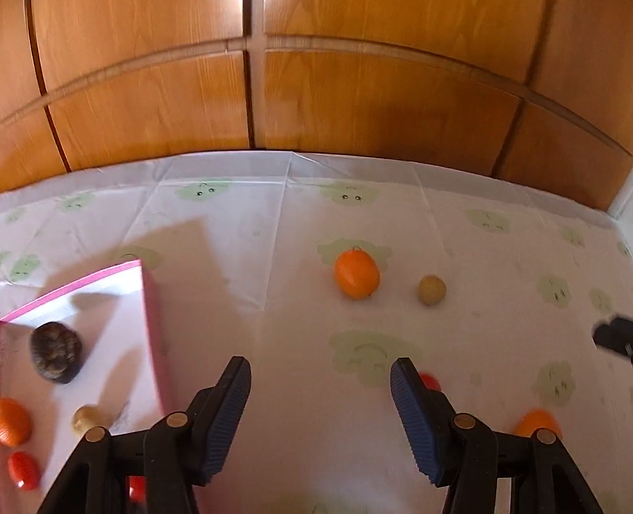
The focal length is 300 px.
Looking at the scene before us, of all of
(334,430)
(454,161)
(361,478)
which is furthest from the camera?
(454,161)

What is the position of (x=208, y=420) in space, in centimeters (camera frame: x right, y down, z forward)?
(-3.1, 4.6, 7.0)

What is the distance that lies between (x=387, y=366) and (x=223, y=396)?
144mm

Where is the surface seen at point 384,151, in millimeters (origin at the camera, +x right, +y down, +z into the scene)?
(100, -158, 410)

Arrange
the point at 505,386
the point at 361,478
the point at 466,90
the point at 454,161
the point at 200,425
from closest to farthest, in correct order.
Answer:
the point at 200,425
the point at 361,478
the point at 505,386
the point at 466,90
the point at 454,161

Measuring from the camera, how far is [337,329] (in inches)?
8.46

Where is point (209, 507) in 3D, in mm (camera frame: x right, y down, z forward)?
(-66, 146, 118)

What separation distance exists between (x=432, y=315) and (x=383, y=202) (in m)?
0.148

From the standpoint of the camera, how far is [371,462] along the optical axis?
5.84 inches

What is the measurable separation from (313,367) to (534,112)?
1.574ft

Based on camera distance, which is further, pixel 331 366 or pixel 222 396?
pixel 331 366

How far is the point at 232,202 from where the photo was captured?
0.308m

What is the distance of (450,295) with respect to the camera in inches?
9.59

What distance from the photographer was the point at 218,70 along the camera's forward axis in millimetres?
319

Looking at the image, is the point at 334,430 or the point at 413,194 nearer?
the point at 334,430

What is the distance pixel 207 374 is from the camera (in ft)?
0.594

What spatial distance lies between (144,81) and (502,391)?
547 millimetres

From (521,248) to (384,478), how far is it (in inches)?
11.96

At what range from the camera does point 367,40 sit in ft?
0.958

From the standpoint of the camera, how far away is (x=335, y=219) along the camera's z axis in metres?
0.299

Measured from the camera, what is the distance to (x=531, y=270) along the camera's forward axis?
27.5cm

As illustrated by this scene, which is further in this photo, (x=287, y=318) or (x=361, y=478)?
(x=287, y=318)

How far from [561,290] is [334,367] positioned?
289 millimetres
